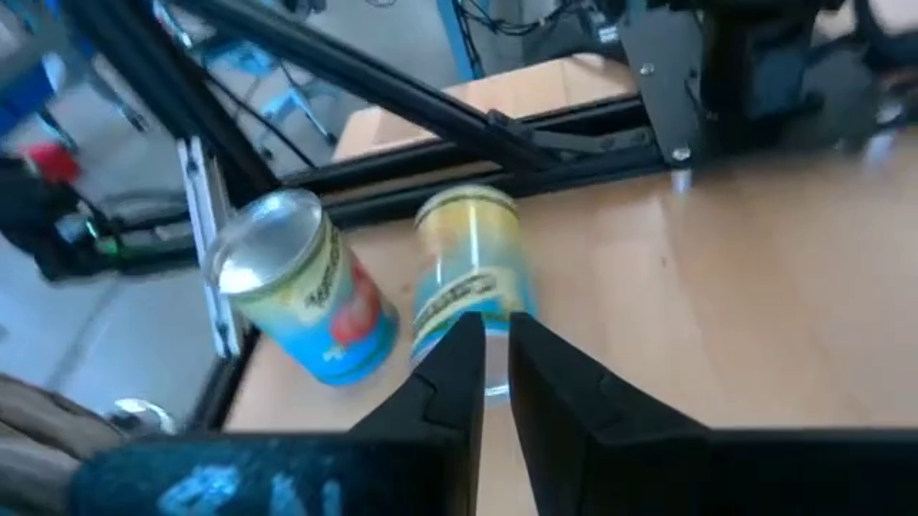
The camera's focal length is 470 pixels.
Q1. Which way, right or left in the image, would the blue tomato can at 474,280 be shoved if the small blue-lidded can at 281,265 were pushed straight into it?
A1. Right

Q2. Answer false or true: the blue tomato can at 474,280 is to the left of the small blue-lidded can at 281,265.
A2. False

